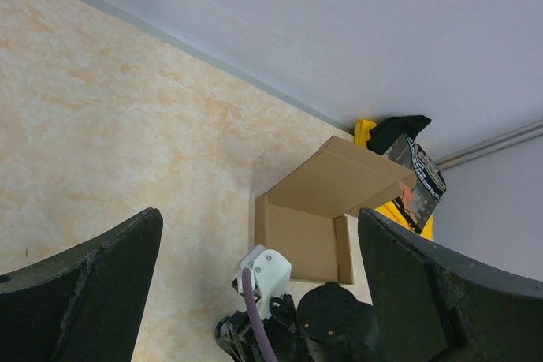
**how far till the fingertips are even with the box at pixel <347, 180>
[centimeters]**
27.3 cm.

